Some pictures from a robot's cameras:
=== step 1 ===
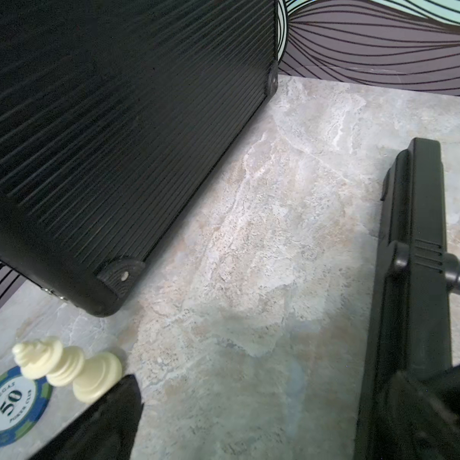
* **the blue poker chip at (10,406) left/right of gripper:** left
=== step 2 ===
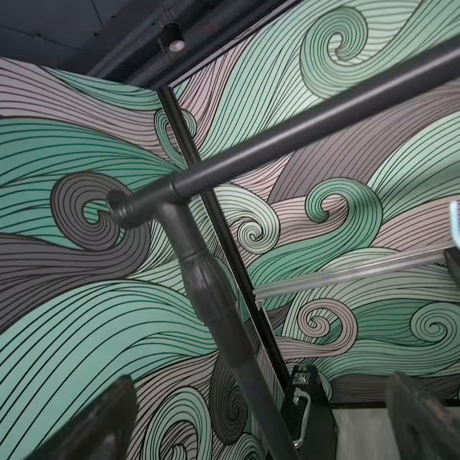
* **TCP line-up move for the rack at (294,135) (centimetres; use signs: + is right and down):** [+2.0, -6.9]
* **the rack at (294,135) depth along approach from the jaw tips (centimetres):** 9.7
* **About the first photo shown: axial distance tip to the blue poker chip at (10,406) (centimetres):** 3.3
